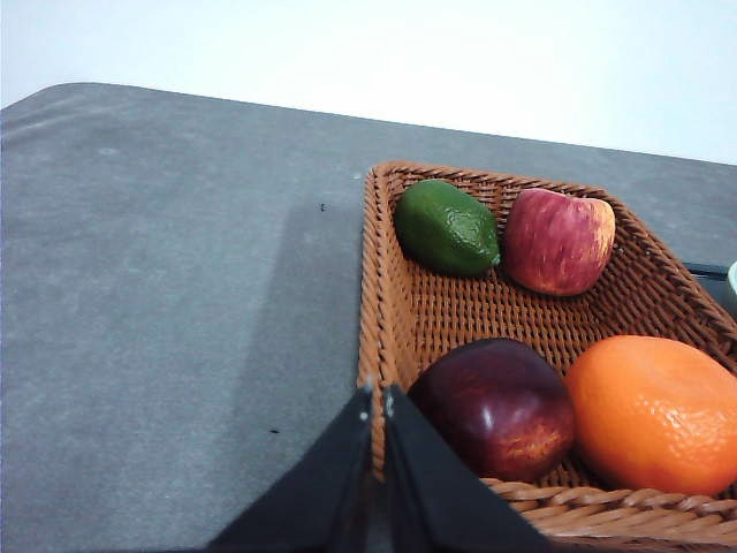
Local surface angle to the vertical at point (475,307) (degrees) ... 89 deg
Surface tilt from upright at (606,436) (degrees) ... 13 deg
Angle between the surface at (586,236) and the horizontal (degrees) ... 61 deg
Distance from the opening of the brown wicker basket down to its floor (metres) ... 0.06 metres
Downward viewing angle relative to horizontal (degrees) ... 33 deg
